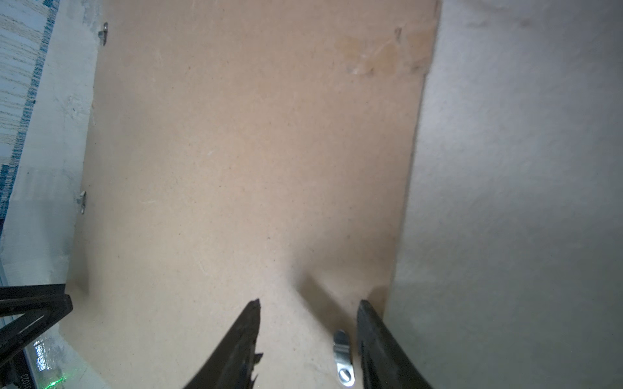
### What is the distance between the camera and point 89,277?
Approximately 21.4 cm

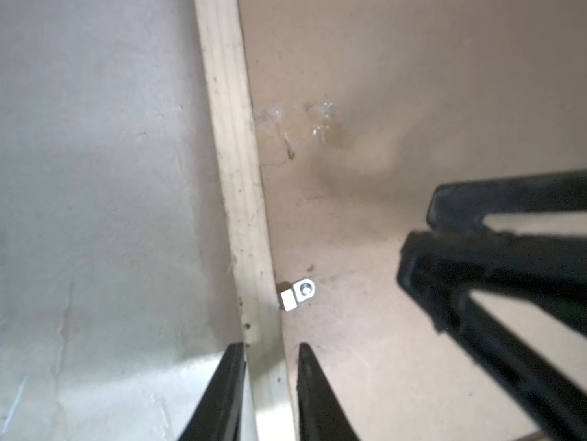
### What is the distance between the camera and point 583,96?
Approximately 16.0 cm

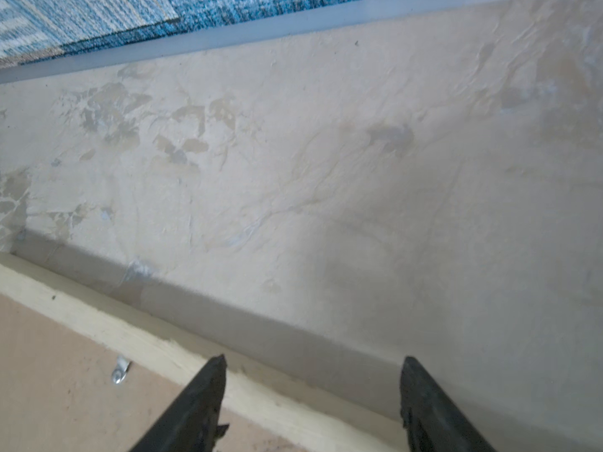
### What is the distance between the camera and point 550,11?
Approximately 13.1 cm

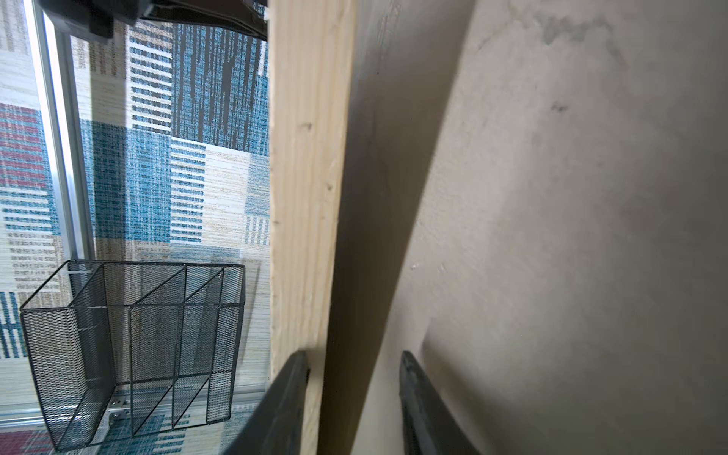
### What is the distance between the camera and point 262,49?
Approximately 47.7 cm

